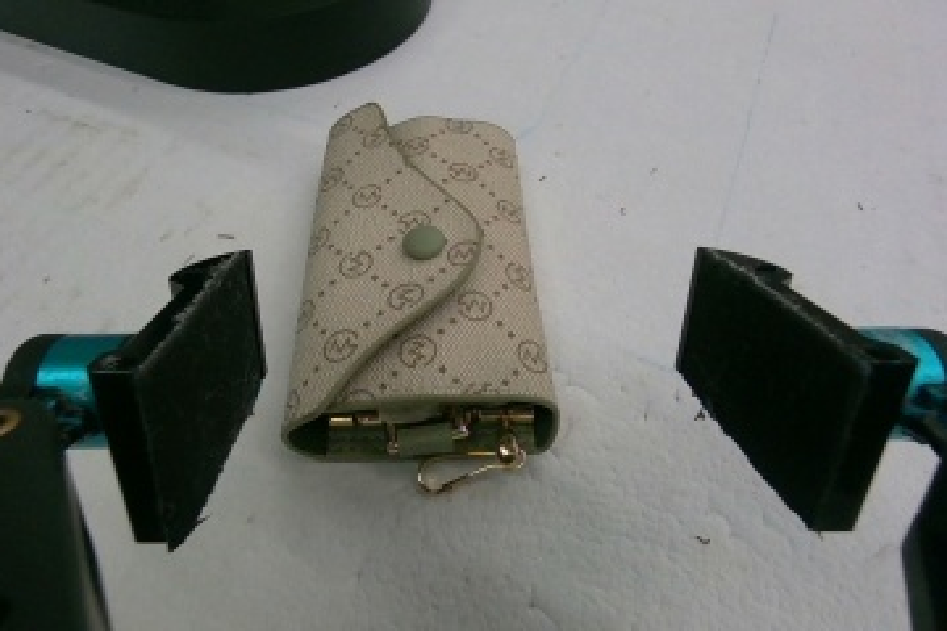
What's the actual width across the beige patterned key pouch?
about 5.8 cm
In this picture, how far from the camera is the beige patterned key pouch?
about 12.5 cm
